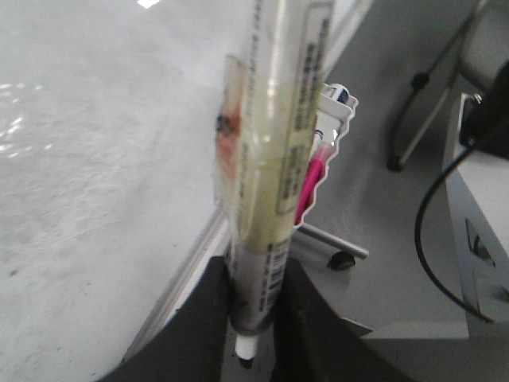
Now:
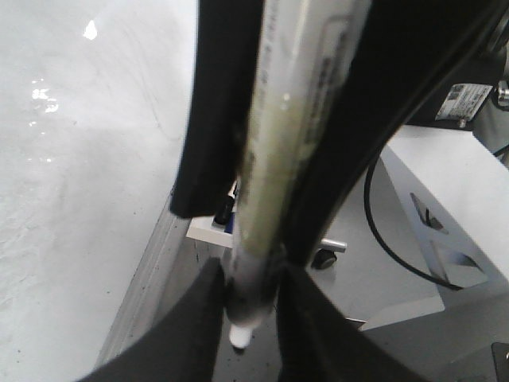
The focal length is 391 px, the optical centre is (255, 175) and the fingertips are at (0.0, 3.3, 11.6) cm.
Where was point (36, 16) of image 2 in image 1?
out of view
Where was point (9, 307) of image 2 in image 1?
[88, 239]
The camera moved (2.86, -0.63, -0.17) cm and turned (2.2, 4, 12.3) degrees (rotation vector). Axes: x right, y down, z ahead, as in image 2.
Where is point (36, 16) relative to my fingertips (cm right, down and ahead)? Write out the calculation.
Match in image 1: out of view, so can't triangulate
Depth by eye ≈ 21.1 cm
Right of the camera = (x - centre x) * depth / focal length = (36 - 255) * 21.1 / 391 = -11.8 cm
Down from the camera = (y - centre y) * depth / focal length = (16 - 175) * 21.1 / 391 = -8.6 cm
From the fingertips = (right, down, depth) - fingertips = (-11.8, -8.6, 21.1) - (0.0, 3.3, 11.6) = (-11.8, -11.9, 9.5) cm
Would closing now pinch that exact spot? no
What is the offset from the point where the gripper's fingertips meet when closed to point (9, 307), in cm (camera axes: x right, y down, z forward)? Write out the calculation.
Match in image 1: (88, 239)
Lens distortion: small
Corrected for the turn = (88, 239) rotated by (-2.2, -4, -12.3) degrees = (73, 295)
Parallax in x = 73 - 9 = 64 px
Pixels from centre = 73 - 255 = -182 px
Depth = (focal length * move right - pixels from centre * move ahead) / parallax = (391 * 2.86 - (-182) * (-0.17)) / 64 = (1118.26 - 30.94) / 64 = 1087.32 / 64 = 17.0 cm
Right of the camera ≈ -10.5 cm
Down from the camera ≈ 5.7 cm
From the fingertips = (right, down, depth) - fingertips = (-10.5, 5.7, 17.0) - (0.0, 3.3, 11.6) = (-10.5, 2.4, 5.4) cm
Would closing now pinch that exact spot? no
